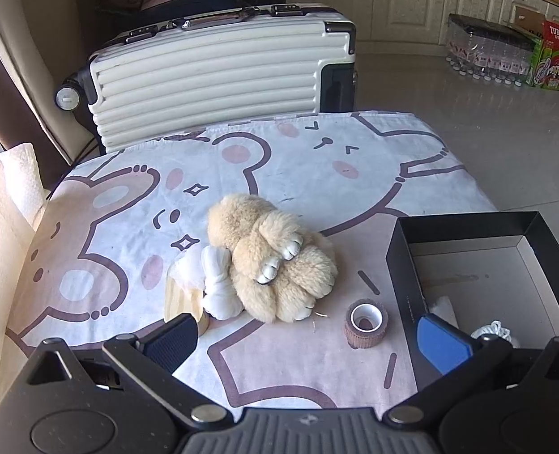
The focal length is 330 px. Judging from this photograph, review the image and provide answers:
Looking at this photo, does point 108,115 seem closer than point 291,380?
No

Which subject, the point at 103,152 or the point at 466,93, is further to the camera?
the point at 466,93

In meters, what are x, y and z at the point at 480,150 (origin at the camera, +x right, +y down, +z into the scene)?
(0.566, -0.226, 0.808)

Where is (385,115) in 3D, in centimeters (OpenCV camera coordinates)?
(19.6, -21.2, 58.1)

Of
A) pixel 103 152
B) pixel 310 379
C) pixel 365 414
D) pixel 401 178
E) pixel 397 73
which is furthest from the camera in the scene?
pixel 397 73

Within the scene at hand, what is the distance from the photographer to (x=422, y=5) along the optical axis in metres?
1.129

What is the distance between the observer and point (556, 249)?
0.286 m

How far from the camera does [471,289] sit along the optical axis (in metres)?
0.332

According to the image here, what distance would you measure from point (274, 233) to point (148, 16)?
2.046 feet

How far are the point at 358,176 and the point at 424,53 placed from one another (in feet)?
4.076

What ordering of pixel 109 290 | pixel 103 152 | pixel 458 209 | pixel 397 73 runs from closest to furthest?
pixel 109 290 < pixel 458 209 < pixel 103 152 < pixel 397 73

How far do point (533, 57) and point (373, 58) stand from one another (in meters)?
0.779

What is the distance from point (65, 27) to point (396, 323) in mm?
817

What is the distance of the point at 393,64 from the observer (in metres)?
1.227

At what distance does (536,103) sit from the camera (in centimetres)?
105.3

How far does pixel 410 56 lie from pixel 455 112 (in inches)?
20.70

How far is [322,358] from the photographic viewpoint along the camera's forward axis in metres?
0.301

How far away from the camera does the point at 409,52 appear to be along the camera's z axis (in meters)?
1.297

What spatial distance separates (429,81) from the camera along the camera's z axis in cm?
112.5

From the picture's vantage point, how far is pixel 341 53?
0.513 m

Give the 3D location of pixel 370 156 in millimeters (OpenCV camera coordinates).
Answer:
(142, -113, 507)

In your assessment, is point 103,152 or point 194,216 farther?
point 103,152

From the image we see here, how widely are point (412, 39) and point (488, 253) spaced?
51.20 inches
